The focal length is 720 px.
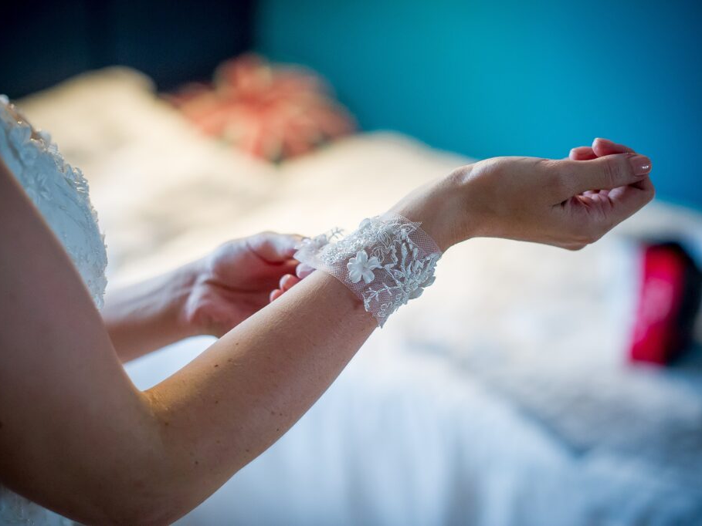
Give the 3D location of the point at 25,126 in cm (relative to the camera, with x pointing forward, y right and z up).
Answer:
(60, -27, 11)

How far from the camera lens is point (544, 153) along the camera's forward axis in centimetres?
211

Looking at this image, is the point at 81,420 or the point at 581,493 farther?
the point at 581,493

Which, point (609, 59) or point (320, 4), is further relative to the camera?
point (320, 4)

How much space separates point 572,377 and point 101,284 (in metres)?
0.92

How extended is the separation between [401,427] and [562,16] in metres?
1.44

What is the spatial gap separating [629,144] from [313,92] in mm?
1178

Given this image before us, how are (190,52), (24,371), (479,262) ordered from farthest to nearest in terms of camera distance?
1. (190,52)
2. (479,262)
3. (24,371)

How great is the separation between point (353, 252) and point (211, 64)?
2.40 m

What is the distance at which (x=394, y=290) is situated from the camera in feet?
2.16

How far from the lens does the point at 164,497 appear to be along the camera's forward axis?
56cm

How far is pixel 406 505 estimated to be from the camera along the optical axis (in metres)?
1.28

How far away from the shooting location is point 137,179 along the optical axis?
2.03m

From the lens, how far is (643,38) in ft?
6.59

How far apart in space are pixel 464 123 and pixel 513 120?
0.71 ft

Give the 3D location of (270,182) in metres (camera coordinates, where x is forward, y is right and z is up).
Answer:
(2.26, -0.25, 0.25)

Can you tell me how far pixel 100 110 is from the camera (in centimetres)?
225

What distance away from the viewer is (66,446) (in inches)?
20.4

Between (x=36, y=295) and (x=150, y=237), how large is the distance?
4.47 feet

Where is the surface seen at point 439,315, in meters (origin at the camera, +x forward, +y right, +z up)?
(1.53, 0.19, -0.11)

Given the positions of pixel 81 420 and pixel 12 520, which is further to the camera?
pixel 12 520

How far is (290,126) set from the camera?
251cm

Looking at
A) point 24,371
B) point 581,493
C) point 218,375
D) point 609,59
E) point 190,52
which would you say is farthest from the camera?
point 190,52
